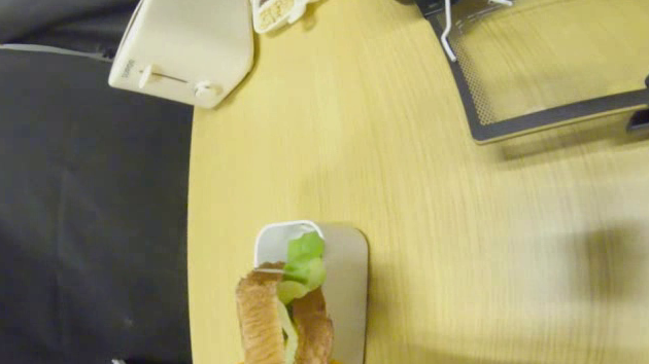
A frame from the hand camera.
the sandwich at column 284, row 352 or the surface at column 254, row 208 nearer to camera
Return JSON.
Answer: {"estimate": "sandwich at column 284, row 352"}
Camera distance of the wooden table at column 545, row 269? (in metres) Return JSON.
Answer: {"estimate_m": 0.156}
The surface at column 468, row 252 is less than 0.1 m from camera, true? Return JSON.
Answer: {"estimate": false}
